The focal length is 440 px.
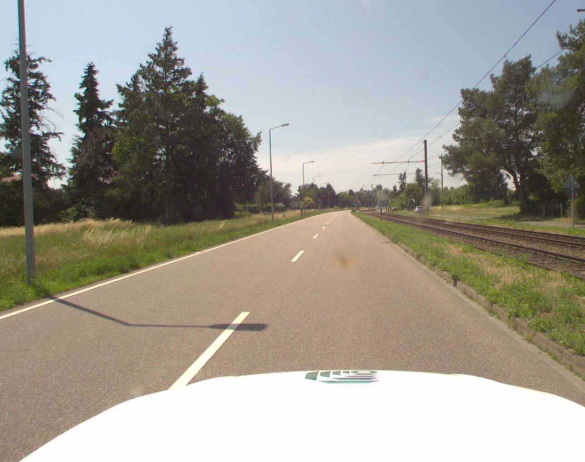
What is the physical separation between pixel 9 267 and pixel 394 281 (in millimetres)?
8062

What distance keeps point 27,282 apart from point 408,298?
713 cm

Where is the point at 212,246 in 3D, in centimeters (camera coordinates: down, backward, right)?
(58, -1737, -296)

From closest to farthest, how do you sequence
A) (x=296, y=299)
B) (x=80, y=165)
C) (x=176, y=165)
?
(x=296, y=299) → (x=176, y=165) → (x=80, y=165)

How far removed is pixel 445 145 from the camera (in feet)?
147

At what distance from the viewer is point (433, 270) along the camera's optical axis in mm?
9699

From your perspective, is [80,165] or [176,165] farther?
[80,165]

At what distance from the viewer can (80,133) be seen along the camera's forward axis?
63567 mm

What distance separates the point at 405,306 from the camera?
6376mm

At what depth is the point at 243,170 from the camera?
6605 cm

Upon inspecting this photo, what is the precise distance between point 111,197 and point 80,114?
46.7 feet

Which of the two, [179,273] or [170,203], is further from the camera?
[170,203]

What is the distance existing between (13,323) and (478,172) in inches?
1971

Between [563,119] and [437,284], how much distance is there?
25246 millimetres

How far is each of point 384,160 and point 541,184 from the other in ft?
70.0

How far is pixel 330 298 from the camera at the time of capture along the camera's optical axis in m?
7.19

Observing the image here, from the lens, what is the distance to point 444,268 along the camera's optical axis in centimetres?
924

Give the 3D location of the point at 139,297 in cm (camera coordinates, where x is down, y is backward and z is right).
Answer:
(109, -788, -254)

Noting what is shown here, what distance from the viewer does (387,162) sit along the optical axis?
58797mm

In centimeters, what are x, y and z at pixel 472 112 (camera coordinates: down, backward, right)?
(-1271, -4584, 1967)

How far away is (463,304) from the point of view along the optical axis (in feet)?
21.0

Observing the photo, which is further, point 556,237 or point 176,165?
point 176,165

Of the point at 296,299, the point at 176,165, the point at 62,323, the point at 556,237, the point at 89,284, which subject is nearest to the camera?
the point at 62,323
